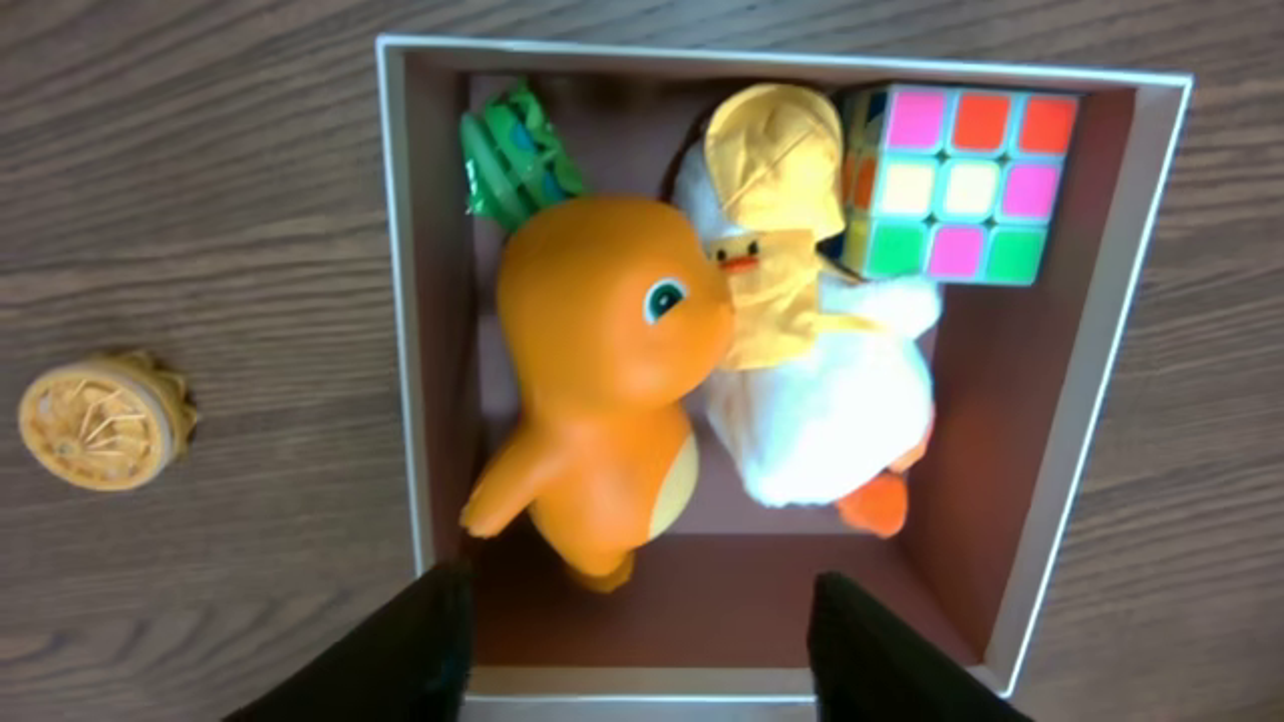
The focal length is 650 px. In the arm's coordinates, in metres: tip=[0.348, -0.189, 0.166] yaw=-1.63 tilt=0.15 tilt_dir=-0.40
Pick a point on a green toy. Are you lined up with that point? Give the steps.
Green toy: pixel (524, 173)
Going straight down, the gripper lands at: (625, 398)
Offset right in the image: about -0.029 m
Offset up in the image: about 0.054 m
Image right, in the arm's axes = (cos(yaw), sin(yaw)) = (cos(-1.63), sin(-1.63)) = (-0.059, -0.998)
Image up, in the arm's axes = (-sin(yaw), cos(yaw)) = (0.998, -0.059)
Move = offset right * image right + offset up * image up = -0.029 * (-0.059, -0.998) + 0.054 * (0.998, -0.059) = (0.056, 0.026) m
New position = tip + move = (0.348, -0.189) + (0.056, 0.026) = (0.404, -0.163) m
Length of the move = sqrt(0.056^2 + 0.026^2) = 0.062 m
Lined up (within 0.02 m)? 0.062 >= 0.02, so no
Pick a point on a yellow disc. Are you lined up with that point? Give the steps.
Yellow disc: pixel (105, 418)
Going straight down, the gripper lands at: (625, 398)
Offset right in the image: about -0.193 m
Offset up in the image: about -0.035 m
Image right, in the arm's axes = (cos(yaw), sin(yaw)) = (cos(-1.63), sin(-1.63)) = (-0.059, -0.998)
Image up, in the arm's axes = (-sin(yaw), cos(yaw)) = (0.998, -0.059)
Move = offset right * image right + offset up * image up = -0.193 * (-0.059, -0.998) + (-0.035) * (0.998, -0.059) = (-0.024, 0.195) m
New position = tip + move = (0.348, -0.189) + (-0.024, 0.195) = (0.324, 0.006) m
Length of the move = sqrt((-0.024)^2 + 0.195^2) = 0.196 m
Lined up (within 0.02 m)? 0.196 >= 0.02, so no
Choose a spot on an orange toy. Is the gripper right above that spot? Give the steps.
Orange toy: pixel (612, 287)
Going straight down, the gripper lands at: (625, 398)
Offset right in the image: about -0.004 m
Offset up in the image: about 0.029 m
Image right, in the arm's axes = (cos(yaw), sin(yaw)) = (cos(-1.63), sin(-1.63)) = (-0.059, -0.998)
Image up, in the arm's axes = (-sin(yaw), cos(yaw)) = (0.998, -0.059)
Move = offset right * image right + offset up * image up = -0.004 * (-0.059, -0.998) + 0.029 * (0.998, -0.059) = (0.029, 0.002) m
New position = tip + move = (0.348, -0.189) + (0.029, 0.002) = (0.377, -0.187) m
Length of the move = sqrt(0.029^2 + 0.002^2) = 0.029 m
Lined up (within 0.02 m)? 0.029 >= 0.02, so no
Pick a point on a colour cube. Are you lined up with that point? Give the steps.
Colour cube: pixel (955, 149)
Going straight down, the gripper lands at: (625, 398)
Offset right in the image: about 0.096 m
Offset up in the image: about 0.062 m
Image right, in the arm's axes = (cos(yaw), sin(yaw)) = (cos(-1.63), sin(-1.63)) = (-0.059, -0.998)
Image up, in the arm's axes = (-sin(yaw), cos(yaw)) = (0.998, -0.059)
Move = offset right * image right + offset up * image up = 0.096 * (-0.059, -0.998) + 0.062 * (0.998, -0.059) = (0.056, -0.099) m
New position = tip + move = (0.348, -0.189) + (0.056, -0.099) = (0.404, -0.288) m
Length of the move = sqrt(0.056^2 + (-0.099)^2) = 0.114 m
Lined up (within 0.02 m)? 0.114 >= 0.02, so no
